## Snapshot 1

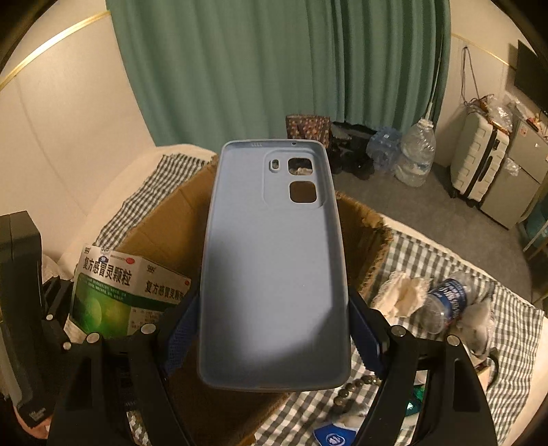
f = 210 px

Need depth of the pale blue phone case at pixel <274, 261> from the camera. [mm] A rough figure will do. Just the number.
108
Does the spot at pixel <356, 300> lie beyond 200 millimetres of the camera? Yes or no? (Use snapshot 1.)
No
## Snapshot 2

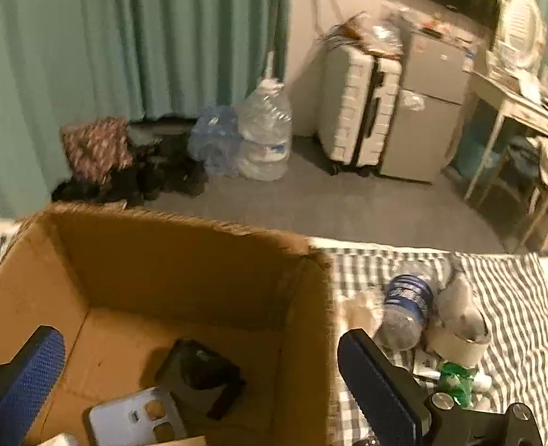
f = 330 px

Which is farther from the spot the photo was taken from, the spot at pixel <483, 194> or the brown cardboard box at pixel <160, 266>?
spot at pixel <483, 194>
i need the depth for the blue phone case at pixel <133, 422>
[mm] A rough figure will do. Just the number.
226
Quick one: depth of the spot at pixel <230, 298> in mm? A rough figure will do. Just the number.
268
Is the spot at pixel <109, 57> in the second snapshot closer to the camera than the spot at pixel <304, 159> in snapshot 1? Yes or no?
No
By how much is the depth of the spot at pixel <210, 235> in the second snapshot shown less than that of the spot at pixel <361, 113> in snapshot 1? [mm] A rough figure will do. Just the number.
1331
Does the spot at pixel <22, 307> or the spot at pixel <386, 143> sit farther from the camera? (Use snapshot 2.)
spot at pixel <386, 143>
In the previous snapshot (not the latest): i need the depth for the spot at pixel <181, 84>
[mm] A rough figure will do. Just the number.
586
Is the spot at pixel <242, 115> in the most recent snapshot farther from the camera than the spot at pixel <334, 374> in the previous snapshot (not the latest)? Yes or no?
Yes
